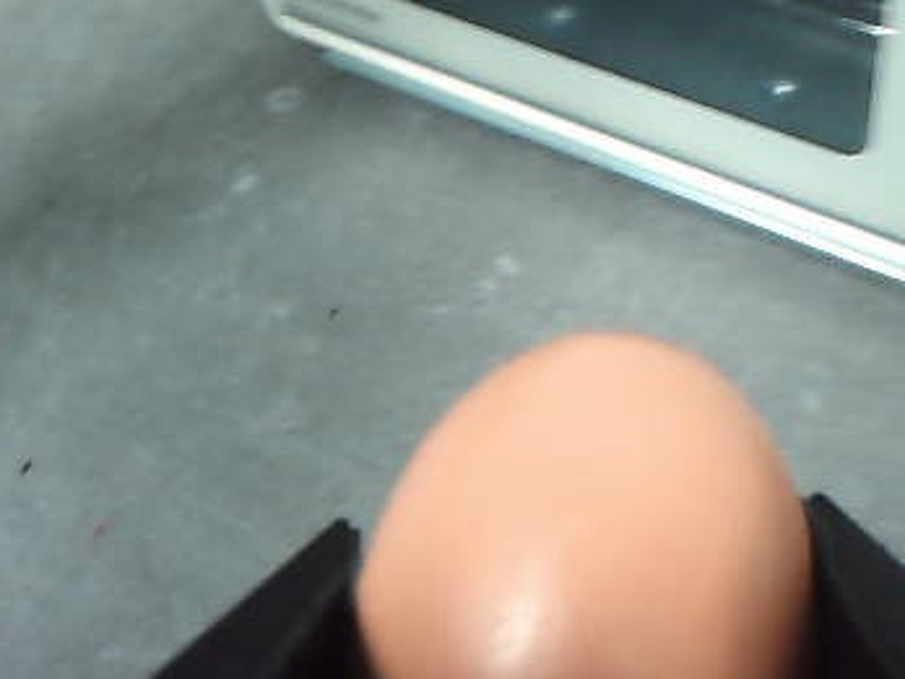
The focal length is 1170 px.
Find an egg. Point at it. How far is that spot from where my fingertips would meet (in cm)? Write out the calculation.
Where the fingertips would meet: at (581, 545), depth: about 12.3 cm
Egg: at (583, 594), depth: about 8.9 cm
Ahead = object depth - fingertip depth = 8.9 - 12.3 = -3.4 cm
Right of the fingertips: about 0.0 cm
Down from the fingertips: about -0.4 cm
Straight-line distance = sqrt(ahead^2 + right^2 + down^2) = sqrt((-3.4)^2 + 0.0^2 + (-0.4)^2) = 3.4 cm
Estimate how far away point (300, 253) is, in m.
0.459
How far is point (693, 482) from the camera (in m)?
0.096
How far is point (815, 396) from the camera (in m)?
0.398
